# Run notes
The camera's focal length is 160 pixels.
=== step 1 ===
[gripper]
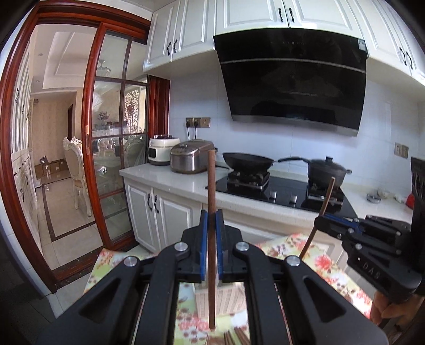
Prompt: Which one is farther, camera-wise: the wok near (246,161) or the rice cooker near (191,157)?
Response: rice cooker

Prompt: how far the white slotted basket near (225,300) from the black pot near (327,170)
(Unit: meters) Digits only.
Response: 0.718

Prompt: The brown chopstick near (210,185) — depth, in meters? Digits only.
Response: 0.123

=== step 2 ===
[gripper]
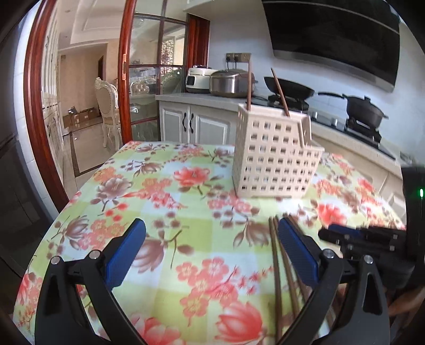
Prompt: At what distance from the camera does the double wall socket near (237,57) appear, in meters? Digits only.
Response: 1.155

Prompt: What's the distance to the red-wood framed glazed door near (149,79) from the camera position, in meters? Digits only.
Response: 1.182

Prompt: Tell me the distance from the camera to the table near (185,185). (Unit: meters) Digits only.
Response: 0.307

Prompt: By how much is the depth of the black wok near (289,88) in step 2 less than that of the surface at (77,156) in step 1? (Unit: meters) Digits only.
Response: 0.863

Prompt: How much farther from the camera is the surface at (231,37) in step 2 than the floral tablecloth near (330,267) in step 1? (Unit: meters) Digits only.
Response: 0.715

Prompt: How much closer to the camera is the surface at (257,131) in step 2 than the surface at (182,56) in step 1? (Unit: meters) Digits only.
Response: 0.698

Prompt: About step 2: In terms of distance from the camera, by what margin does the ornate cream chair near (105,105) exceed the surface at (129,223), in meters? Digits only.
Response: 1.573

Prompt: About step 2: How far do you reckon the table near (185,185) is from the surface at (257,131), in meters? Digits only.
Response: 0.166

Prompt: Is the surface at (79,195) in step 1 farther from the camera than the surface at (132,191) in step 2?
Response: Yes

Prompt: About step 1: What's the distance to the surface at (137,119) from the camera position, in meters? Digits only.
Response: 1.410

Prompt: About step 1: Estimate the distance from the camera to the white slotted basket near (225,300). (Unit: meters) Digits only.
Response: 0.258

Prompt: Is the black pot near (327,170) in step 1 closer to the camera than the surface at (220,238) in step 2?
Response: No

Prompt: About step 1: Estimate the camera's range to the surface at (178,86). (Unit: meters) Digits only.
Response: 1.436

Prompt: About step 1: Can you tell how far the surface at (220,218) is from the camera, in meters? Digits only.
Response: 0.105

